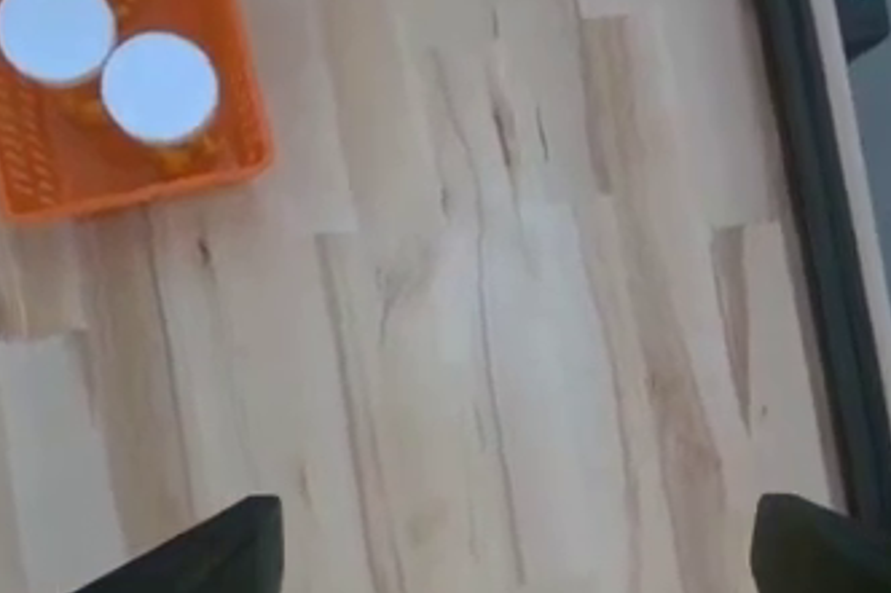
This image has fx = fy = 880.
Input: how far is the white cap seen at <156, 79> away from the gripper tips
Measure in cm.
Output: Roughly 30.1 cm.
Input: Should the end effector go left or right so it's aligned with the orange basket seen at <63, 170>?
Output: Left.
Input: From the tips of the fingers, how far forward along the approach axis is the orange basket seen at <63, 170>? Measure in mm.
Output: Roughly 317 mm.
